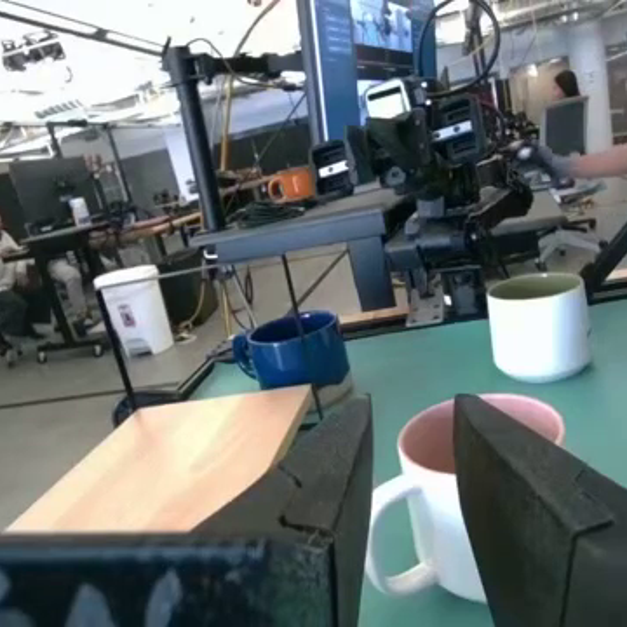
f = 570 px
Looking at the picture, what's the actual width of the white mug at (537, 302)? Approx. 94 mm.
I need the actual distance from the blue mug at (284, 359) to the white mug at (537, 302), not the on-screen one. Approx. 263 mm.
